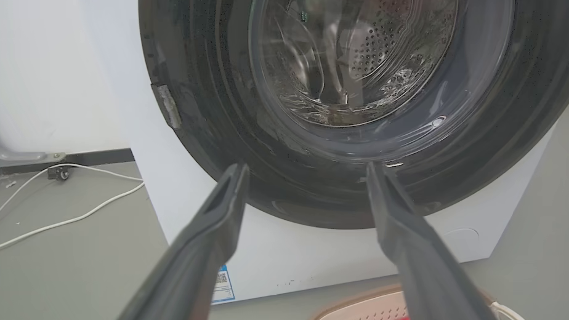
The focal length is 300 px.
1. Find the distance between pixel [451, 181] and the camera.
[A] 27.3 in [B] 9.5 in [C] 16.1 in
C
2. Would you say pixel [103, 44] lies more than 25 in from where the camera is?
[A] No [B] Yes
A
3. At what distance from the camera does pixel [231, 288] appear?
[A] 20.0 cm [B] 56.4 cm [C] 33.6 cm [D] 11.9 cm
B
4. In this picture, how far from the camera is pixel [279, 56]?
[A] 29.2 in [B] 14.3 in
B
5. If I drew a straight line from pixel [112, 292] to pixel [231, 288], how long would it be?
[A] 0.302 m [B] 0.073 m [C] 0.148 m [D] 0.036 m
A
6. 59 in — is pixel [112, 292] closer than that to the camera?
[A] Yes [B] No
A
